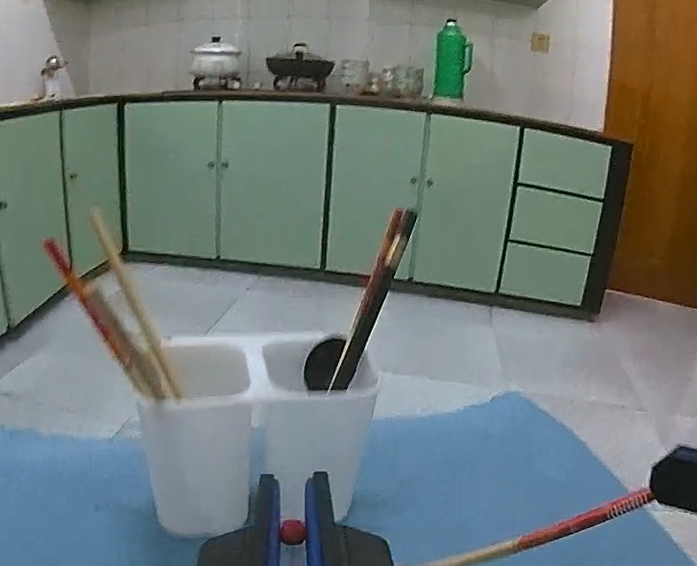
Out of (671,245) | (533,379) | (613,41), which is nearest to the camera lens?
(533,379)

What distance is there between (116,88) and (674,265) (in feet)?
10.26

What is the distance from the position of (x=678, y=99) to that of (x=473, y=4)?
43.77 inches

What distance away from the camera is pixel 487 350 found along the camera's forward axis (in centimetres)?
180.9

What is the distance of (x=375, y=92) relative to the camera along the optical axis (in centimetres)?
211.6

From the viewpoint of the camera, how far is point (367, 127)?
80.28 inches

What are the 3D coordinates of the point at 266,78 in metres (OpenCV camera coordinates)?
(-0.382, -1.022, 2.532)

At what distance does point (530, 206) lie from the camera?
80.12 inches

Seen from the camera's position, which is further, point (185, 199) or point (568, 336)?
point (185, 199)

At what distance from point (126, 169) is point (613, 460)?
7.170ft

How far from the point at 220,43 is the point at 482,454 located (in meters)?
2.27

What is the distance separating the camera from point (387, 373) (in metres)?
1.60

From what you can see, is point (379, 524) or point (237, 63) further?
point (237, 63)

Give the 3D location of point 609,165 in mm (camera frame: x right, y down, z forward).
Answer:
(1023, -480, 1923)

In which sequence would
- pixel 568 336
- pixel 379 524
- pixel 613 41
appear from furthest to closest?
1. pixel 613 41
2. pixel 568 336
3. pixel 379 524

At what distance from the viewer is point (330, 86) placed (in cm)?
230.5

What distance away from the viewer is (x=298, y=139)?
209.8cm

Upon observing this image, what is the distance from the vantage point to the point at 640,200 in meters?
2.46

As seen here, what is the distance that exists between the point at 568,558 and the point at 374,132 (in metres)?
1.87

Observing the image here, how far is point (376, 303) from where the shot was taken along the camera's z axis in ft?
1.19

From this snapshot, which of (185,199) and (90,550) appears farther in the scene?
(185,199)

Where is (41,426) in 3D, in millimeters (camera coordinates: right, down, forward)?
(-769, 349, 1172)

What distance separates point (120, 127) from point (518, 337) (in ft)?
6.10
